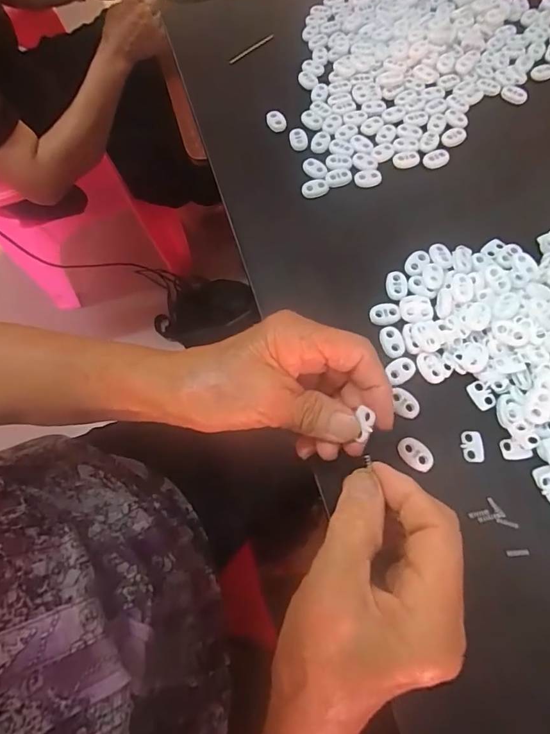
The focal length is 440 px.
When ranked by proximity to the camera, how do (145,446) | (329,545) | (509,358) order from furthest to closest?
1. (145,446)
2. (509,358)
3. (329,545)

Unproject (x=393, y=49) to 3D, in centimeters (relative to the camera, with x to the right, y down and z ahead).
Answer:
(11.2, -30.4, 37.6)

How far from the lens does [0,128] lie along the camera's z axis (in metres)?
0.606

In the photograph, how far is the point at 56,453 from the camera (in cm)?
39.3

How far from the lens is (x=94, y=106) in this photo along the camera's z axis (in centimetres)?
63.8

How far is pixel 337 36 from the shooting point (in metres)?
0.395

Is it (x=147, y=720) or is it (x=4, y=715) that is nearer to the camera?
(x=4, y=715)

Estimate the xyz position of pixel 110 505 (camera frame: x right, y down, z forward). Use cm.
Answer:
(-12.6, 9.9, 35.3)

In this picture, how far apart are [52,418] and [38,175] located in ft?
1.672

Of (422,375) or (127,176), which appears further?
(127,176)

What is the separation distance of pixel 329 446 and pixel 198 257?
0.873 meters

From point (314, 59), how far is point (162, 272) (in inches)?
29.63

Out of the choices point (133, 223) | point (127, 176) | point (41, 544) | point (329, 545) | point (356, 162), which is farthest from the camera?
point (133, 223)

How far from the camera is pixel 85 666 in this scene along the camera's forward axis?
0.251 metres

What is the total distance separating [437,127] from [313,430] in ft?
0.975

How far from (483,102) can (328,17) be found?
7.22 inches

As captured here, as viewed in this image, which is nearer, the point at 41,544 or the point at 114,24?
the point at 41,544

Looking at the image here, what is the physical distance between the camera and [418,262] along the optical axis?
12.87 inches

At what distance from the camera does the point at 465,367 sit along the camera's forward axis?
301 millimetres

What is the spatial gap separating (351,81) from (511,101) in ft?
0.483

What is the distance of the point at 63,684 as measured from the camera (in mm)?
246

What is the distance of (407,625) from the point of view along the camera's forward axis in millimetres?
193

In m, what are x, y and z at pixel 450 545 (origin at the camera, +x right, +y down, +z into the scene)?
(0.075, 0.072, 0.204)
